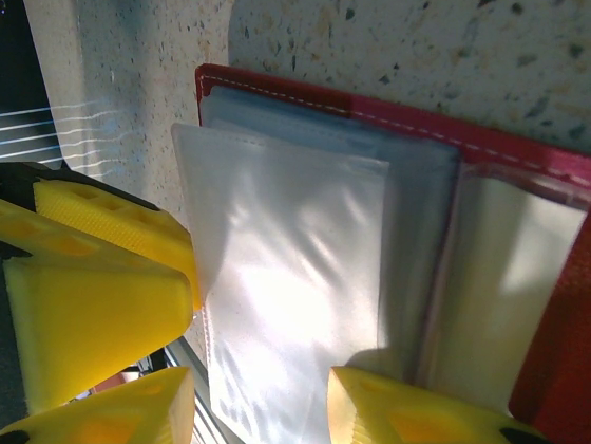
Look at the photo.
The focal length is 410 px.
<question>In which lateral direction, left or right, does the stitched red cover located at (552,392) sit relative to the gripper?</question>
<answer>right</answer>
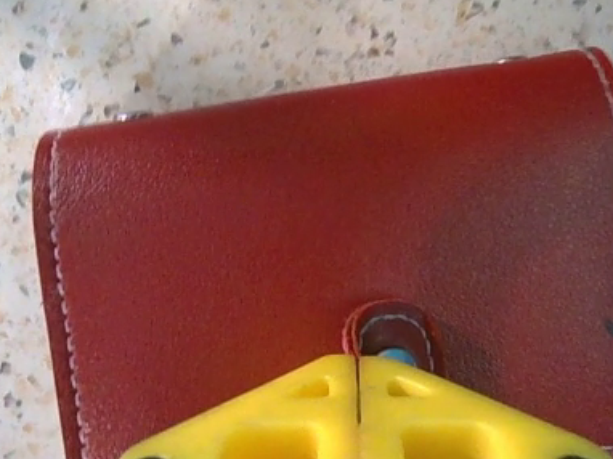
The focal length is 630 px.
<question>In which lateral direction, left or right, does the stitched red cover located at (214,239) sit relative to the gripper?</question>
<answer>left</answer>
